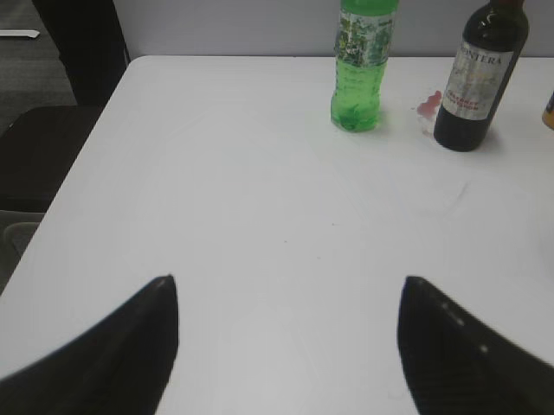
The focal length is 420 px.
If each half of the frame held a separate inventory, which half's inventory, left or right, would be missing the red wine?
left
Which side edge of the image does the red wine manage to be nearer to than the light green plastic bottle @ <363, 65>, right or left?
right
